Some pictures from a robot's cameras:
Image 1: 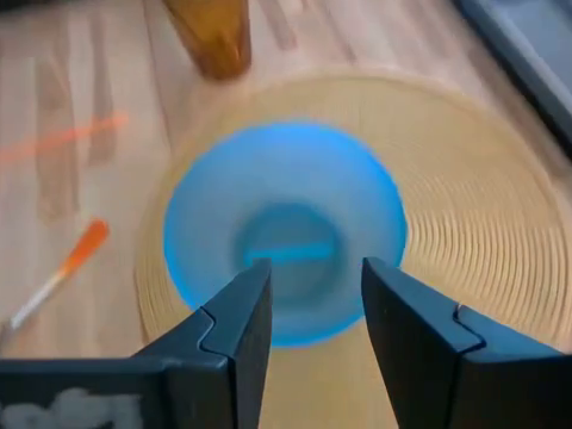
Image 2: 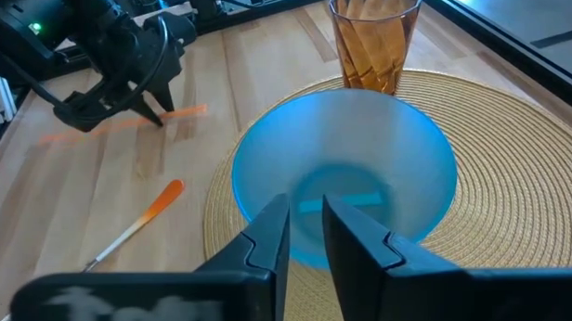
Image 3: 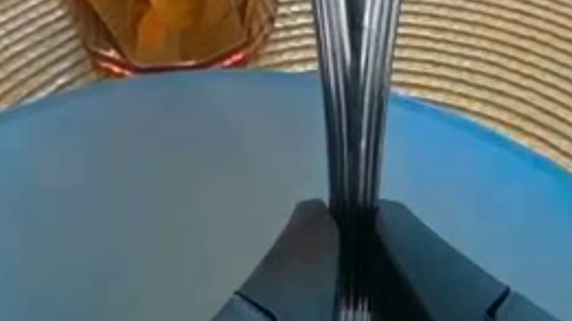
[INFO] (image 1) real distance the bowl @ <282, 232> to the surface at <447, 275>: 14.3 centimetres
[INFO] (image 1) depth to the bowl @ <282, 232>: 34.5 centimetres
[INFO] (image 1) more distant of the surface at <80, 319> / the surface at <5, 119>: The surface at <5, 119>
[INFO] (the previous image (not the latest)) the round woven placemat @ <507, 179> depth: 27.6 centimetres
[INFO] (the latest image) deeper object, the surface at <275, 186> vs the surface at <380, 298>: The surface at <275, 186>
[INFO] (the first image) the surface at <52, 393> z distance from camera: 3.4 centimetres
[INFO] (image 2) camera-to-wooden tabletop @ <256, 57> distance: 48.7 centimetres
